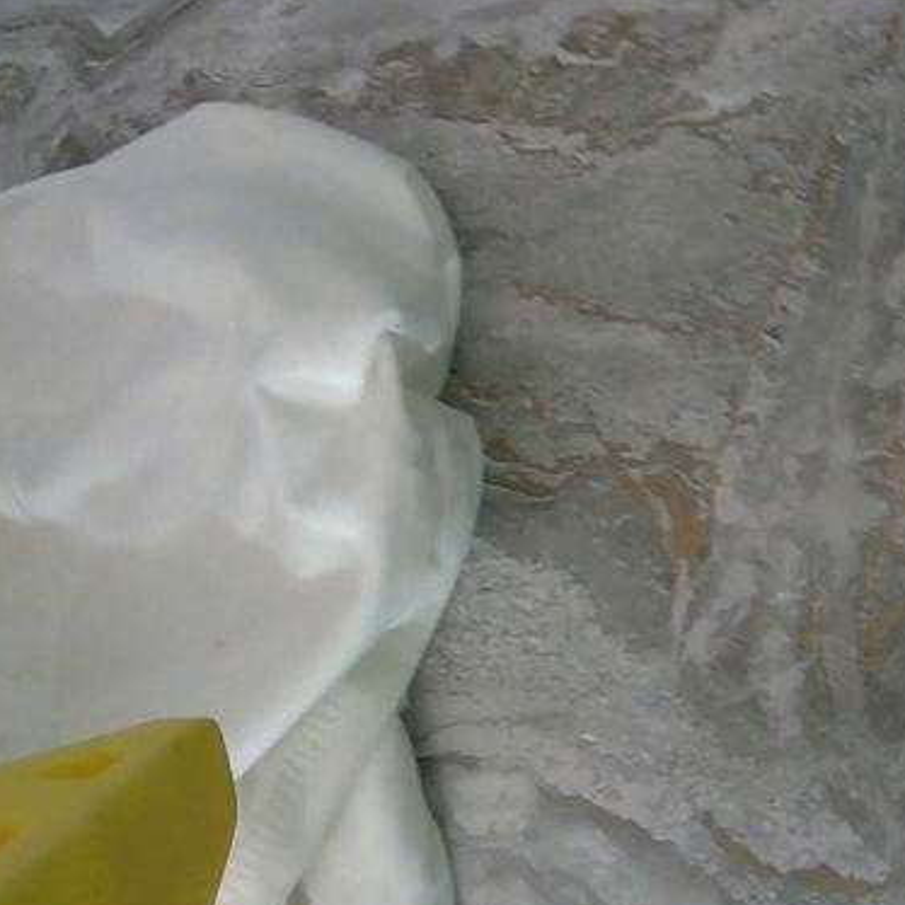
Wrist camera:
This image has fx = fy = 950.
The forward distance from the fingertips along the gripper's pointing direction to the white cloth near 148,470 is 146 mm.
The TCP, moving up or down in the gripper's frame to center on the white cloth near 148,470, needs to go 50 mm down.
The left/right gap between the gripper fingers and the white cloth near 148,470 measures 118 mm left.
